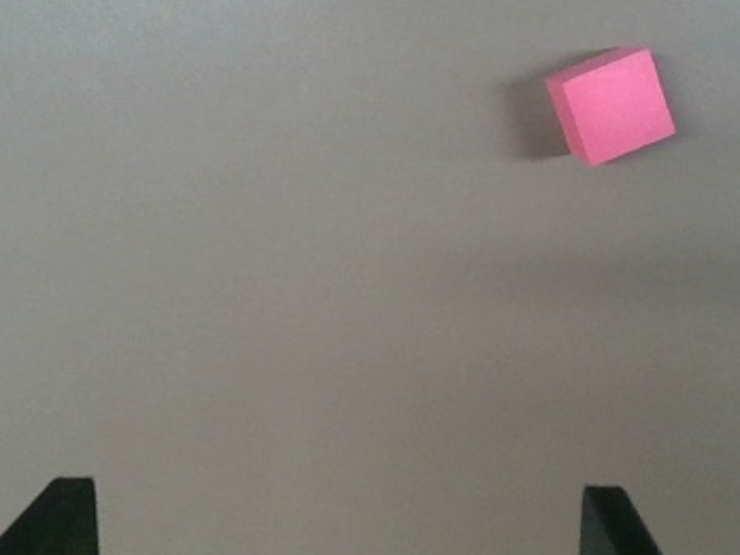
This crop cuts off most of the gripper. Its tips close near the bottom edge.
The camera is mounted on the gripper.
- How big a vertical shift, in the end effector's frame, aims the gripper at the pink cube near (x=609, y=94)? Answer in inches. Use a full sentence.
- For the arm to point straight at the pink cube near (x=609, y=94), its up/down shift in the gripper's own frame is 4.3in up.
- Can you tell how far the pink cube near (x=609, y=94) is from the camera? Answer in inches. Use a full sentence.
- The pink cube near (x=609, y=94) appears at a camera distance of 20.9in.
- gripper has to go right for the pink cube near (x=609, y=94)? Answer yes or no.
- Yes
